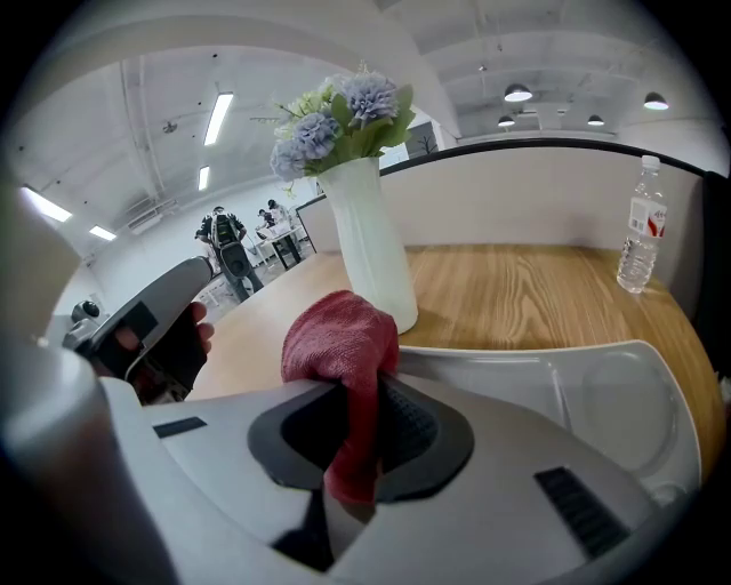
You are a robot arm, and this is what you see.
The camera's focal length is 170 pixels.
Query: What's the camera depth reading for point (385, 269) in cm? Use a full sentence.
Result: From the viewpoint of this photo, point (385, 269) is 20.6 centimeters away.
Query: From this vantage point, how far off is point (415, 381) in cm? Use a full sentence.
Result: From the lens, point (415, 381) is about 8.5 centimeters away.
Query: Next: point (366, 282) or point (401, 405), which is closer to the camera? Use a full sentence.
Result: Between point (366, 282) and point (401, 405), the one closer to the camera is point (401, 405).
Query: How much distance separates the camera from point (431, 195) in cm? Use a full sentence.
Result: Relative to the camera, point (431, 195) sits at a depth of 41.7 centimeters.
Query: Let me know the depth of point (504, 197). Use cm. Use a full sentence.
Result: The depth of point (504, 197) is 31.5 centimeters.
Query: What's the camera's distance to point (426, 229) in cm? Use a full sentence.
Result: Measured from the camera, point (426, 229) is 48.0 centimeters away.
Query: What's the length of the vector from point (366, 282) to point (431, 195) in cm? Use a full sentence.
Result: The estimated distance from point (431, 195) to point (366, 282) is 35.7 centimeters.
